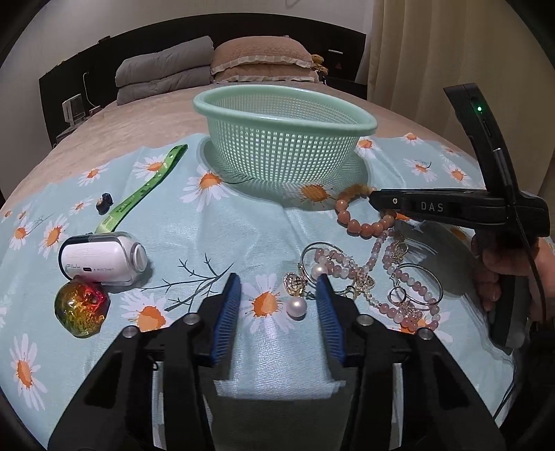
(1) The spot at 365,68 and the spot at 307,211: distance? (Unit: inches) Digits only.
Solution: 77.3
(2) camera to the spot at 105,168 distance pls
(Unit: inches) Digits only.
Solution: 9.2
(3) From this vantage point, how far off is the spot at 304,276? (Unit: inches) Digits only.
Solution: 5.4
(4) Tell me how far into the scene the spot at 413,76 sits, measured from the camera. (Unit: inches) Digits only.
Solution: 37.0
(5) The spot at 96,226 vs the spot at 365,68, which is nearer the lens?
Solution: spot at 96,226
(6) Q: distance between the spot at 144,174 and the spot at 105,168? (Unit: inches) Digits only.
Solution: 4.2
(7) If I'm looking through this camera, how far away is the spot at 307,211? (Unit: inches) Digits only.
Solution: 7.4
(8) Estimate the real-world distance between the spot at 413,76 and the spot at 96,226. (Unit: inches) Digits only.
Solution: 65.7
